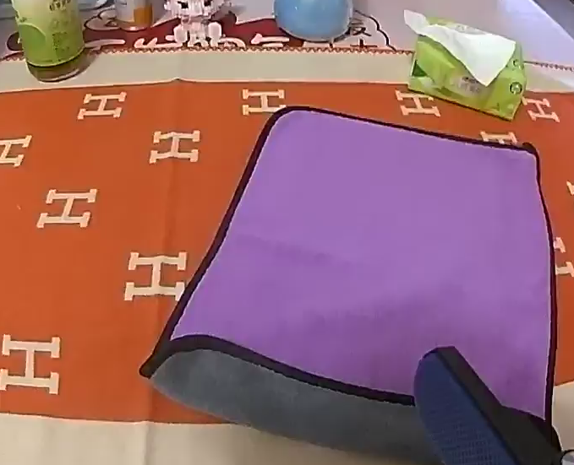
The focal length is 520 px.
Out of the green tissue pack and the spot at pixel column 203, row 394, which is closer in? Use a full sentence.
Between the green tissue pack and the spot at pixel column 203, row 394, the lens is nearest to the spot at pixel column 203, row 394.
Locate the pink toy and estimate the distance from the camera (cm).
column 195, row 0, 58.0 centimeters
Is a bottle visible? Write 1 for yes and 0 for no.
1
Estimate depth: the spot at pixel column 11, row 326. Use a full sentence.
The spot at pixel column 11, row 326 appears at a camera distance of 34.6 centimeters.
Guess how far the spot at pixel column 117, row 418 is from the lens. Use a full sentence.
In this image, the depth of the spot at pixel column 117, row 418 is roughly 31.5 centimeters.
